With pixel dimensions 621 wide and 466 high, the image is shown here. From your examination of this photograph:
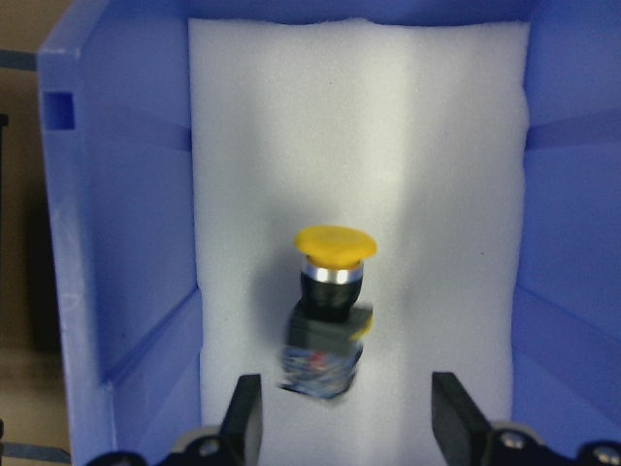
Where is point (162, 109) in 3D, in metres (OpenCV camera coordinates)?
(-0.063, -0.052, 0.189)

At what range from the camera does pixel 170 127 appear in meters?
0.199

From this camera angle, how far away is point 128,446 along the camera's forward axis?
14.8 cm

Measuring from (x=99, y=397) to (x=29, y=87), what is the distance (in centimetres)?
20.3

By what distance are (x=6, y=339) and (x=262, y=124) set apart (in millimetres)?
206

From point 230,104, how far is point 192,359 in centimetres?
13.0

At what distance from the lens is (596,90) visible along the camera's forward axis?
0.183 metres

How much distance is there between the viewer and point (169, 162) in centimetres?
19.7

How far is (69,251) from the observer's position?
128 millimetres

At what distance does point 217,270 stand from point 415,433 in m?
0.144

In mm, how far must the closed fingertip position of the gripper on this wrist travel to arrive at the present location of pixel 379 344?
93

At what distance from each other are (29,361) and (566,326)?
301 millimetres

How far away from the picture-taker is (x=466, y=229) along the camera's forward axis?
0.241 metres

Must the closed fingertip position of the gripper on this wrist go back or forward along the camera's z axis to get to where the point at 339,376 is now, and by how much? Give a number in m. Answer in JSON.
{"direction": "forward", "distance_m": 0.052}

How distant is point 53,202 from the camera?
12.7 cm

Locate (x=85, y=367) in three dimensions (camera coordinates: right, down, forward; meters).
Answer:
(-0.067, 0.039, 0.132)

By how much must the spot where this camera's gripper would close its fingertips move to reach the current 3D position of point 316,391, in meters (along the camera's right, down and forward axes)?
(-0.010, 0.018, 0.055)

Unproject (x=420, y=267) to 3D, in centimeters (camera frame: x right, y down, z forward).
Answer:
(5.8, 1.9, 24.4)

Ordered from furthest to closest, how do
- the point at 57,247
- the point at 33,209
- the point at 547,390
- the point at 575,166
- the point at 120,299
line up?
the point at 33,209
the point at 547,390
the point at 575,166
the point at 120,299
the point at 57,247

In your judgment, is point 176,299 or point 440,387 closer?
point 440,387

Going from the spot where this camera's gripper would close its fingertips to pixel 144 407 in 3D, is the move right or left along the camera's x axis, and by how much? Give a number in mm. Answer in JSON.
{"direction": "left", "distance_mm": 72}

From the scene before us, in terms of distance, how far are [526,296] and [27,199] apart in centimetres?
28.4

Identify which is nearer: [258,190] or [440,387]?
[440,387]

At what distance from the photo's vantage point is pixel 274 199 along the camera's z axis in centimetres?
23.7

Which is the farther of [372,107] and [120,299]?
[372,107]

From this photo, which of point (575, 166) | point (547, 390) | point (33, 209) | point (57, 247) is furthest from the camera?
point (33, 209)

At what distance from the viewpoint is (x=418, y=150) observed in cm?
23.6
